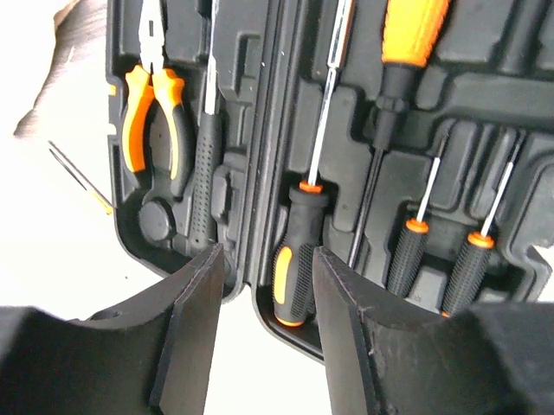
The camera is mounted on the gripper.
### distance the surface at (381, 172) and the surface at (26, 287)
About 22.1 inches apart.

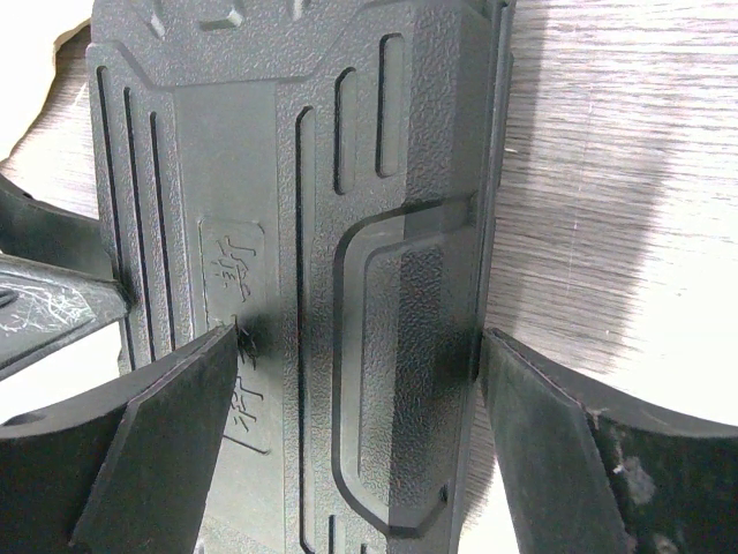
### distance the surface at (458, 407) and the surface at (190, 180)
About 4.1 inches apart.

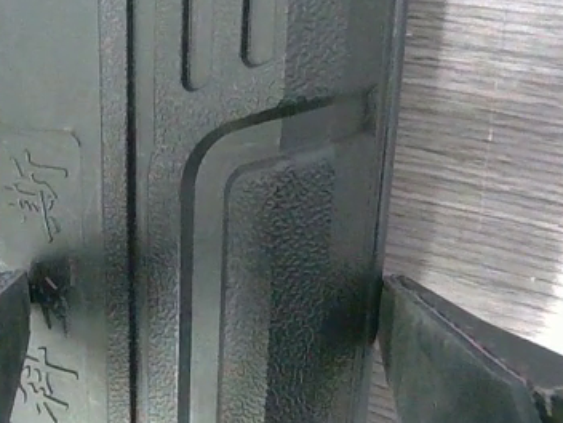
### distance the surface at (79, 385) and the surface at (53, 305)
About 0.8 inches apart.

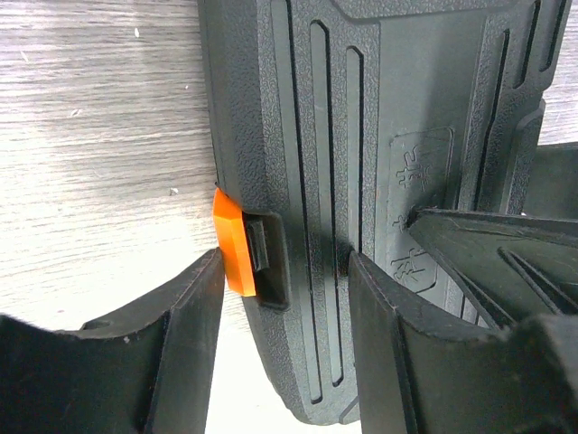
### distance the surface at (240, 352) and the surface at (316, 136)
About 6.7 inches apart.

